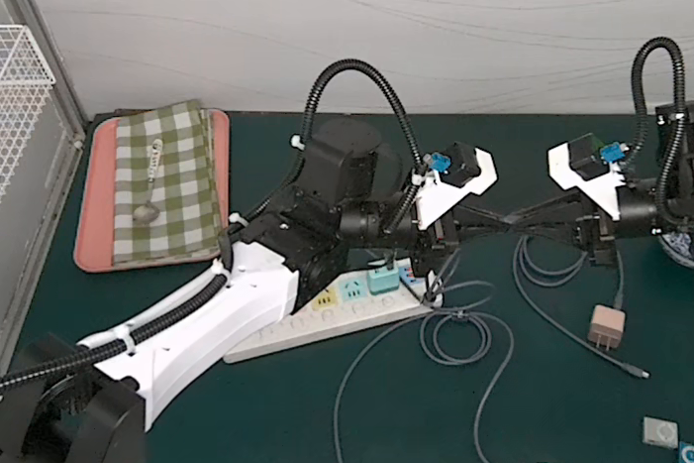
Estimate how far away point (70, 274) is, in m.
1.040
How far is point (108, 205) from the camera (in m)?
1.097
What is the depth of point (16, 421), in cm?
46.5
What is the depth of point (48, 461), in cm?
47.0
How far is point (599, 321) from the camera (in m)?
0.974
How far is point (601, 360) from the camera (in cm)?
96.5
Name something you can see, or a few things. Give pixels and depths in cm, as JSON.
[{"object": "silver mp3 player", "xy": [655, 431], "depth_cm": 89.0}, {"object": "green checkered cloth", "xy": [188, 192], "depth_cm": 111.6}, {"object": "pink charger near bowls", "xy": [606, 323], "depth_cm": 97.5}, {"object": "pink tray", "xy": [94, 245], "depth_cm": 105.5}, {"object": "grey cable on rear charger", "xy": [518, 246], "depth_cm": 106.0}, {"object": "spoon with white handle", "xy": [148, 214], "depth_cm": 109.1}]
